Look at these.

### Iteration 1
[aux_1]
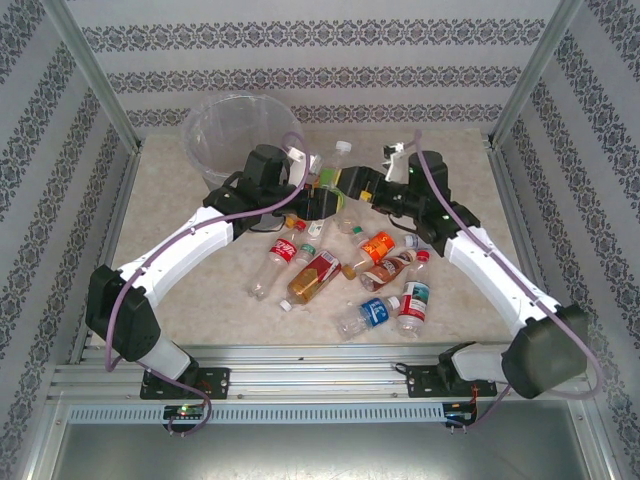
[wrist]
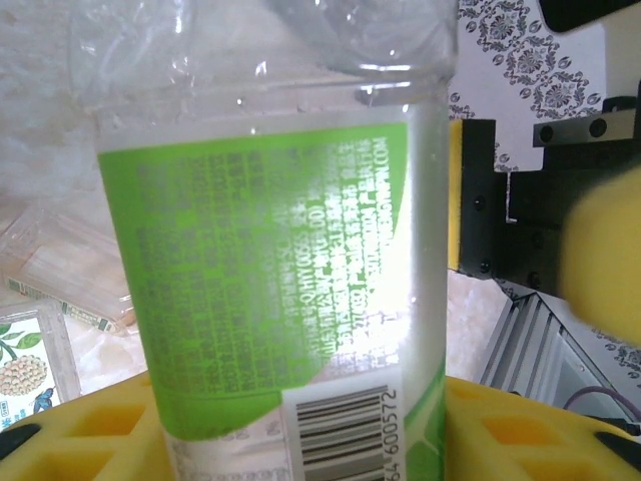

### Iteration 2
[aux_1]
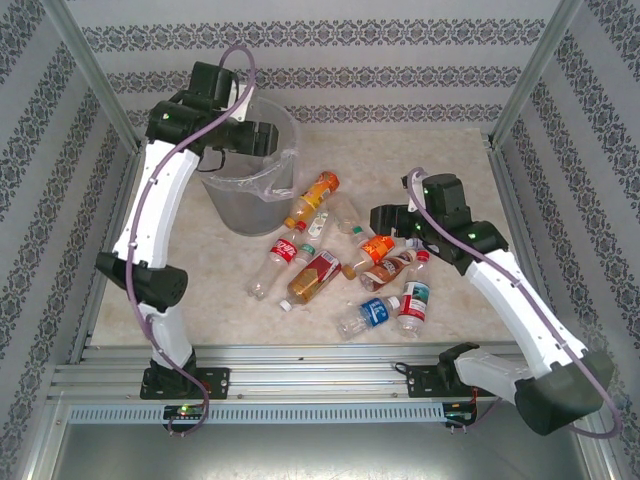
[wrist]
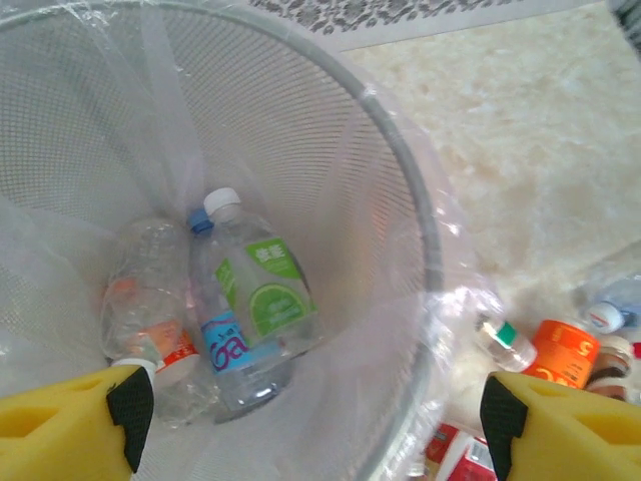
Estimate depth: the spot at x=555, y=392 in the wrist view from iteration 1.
About 0.577m.
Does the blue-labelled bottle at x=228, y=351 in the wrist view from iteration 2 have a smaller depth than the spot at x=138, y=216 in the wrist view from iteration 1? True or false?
False.
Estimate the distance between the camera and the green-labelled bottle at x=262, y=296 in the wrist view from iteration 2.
About 0.318m.
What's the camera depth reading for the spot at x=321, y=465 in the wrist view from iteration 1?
About 0.055m.
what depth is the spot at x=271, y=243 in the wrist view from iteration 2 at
About 0.346m.
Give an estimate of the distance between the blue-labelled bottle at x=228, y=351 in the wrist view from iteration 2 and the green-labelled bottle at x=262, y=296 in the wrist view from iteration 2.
About 0.066m.
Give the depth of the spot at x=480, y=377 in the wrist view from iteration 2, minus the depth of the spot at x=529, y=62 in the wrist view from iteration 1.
-0.082m.
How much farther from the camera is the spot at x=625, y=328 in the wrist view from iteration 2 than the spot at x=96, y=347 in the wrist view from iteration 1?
0.181m.
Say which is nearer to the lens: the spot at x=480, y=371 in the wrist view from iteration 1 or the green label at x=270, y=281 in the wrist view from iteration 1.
The green label at x=270, y=281 in the wrist view from iteration 1.
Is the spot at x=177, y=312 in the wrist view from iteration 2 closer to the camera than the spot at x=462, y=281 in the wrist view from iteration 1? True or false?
True.
